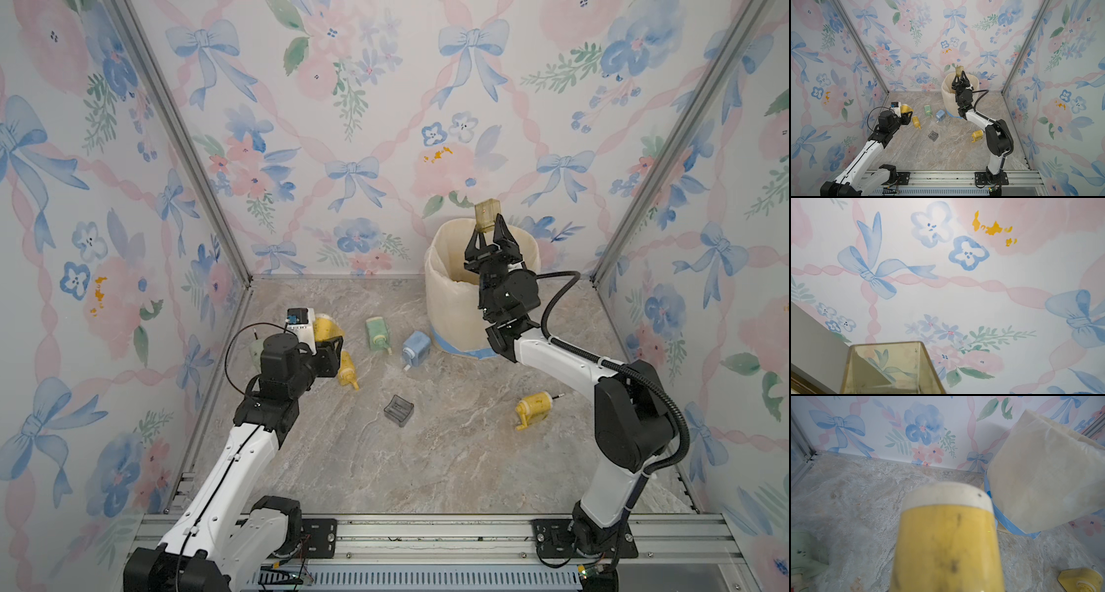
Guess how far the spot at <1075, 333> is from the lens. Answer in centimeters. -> 45
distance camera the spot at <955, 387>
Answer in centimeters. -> 64
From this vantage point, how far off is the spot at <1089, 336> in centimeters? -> 45
